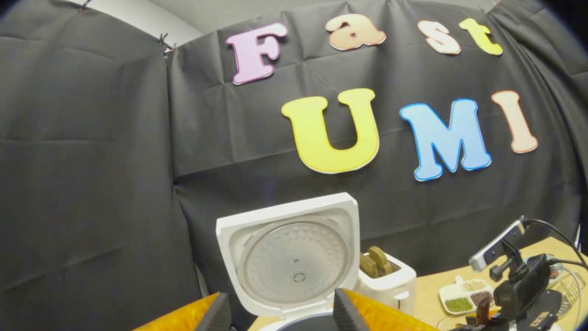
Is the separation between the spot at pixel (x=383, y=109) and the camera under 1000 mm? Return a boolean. true
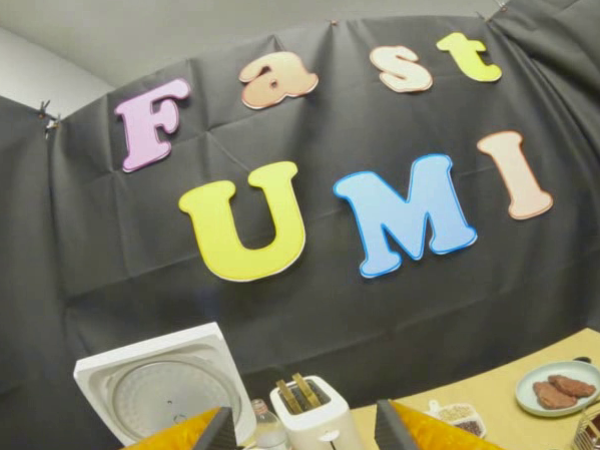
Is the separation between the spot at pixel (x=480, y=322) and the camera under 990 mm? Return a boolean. true
